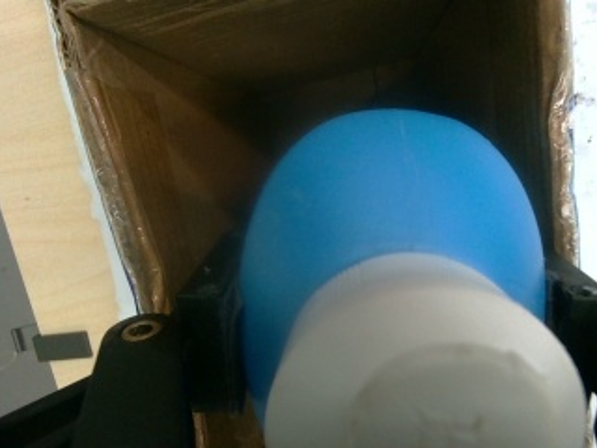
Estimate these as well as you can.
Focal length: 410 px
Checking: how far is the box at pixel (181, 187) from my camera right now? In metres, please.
0.122 metres

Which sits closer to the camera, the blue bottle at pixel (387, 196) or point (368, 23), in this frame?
the blue bottle at pixel (387, 196)

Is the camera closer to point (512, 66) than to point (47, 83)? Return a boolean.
true

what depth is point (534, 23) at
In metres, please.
0.076 metres

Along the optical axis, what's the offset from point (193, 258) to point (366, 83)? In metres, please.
0.136 metres

